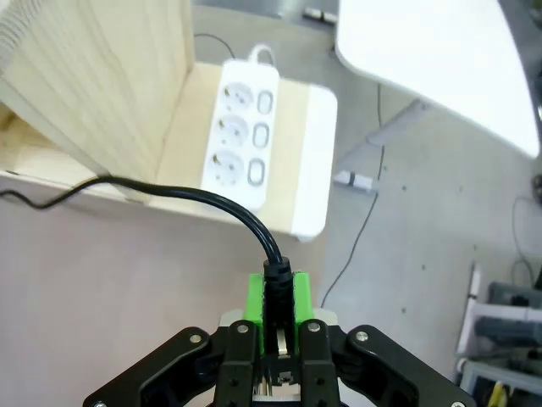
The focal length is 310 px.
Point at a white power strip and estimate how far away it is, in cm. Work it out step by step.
Position in the image: (246, 144)
Endpoints: (211, 124), (273, 131)
Size in the image = √((273 - 211)² + (131 - 124)²) = 62 px
Actual size ≈ 6.7 cm
Distance from the camera = focal length × actual size / size in the image = 310 × 6.7 / 62 = 33.5 cm
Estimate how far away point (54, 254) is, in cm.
34.5
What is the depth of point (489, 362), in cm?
121.3
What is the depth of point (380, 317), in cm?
132.6
